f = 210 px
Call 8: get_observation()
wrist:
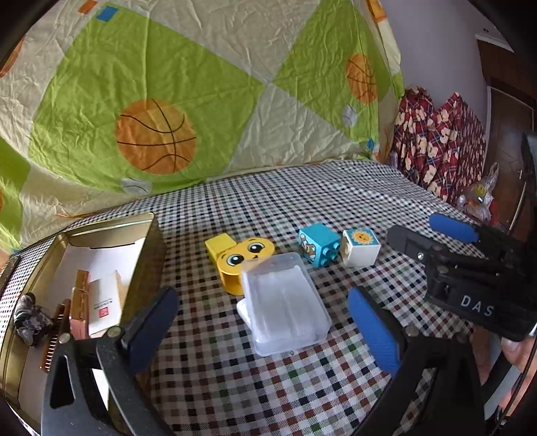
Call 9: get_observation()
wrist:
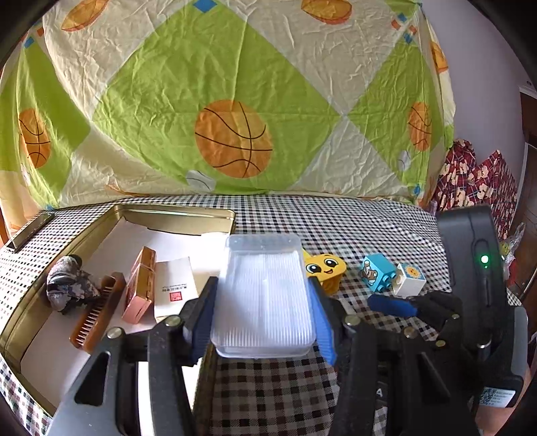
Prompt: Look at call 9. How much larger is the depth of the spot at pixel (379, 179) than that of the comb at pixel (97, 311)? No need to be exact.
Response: It's 35 cm farther away.

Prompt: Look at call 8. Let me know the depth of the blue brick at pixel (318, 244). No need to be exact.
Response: Its depth is about 21 cm.

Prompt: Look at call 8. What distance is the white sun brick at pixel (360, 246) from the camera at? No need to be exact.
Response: It's roughly 20 cm from the lens.

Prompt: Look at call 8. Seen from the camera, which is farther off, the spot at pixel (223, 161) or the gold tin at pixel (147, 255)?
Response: The spot at pixel (223, 161) lies farther out.

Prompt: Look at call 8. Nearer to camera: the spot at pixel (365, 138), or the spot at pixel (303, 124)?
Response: That would be the spot at pixel (303, 124).

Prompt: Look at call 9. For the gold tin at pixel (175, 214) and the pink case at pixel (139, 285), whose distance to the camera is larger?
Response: The farther one is the gold tin.

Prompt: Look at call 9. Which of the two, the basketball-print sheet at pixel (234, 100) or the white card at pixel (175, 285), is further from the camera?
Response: The basketball-print sheet lies farther out.

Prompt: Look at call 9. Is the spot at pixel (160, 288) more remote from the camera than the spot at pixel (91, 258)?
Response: No.

